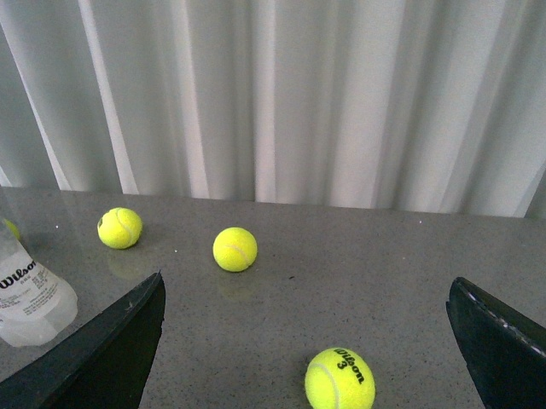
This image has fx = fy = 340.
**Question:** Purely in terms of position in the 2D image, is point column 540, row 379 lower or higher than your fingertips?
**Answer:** In the 2D image, point column 540, row 379 appears lower than the fingertips.

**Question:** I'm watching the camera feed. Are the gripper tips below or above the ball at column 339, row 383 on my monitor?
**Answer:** The gripper tips appear above the ball at column 339, row 383 in the image.

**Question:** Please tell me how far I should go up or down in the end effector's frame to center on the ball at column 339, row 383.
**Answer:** Shift 22.3 cm down.

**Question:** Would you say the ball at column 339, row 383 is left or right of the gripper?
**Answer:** From what I can see, right.

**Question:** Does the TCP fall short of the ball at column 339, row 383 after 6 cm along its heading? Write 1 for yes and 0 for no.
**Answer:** 1

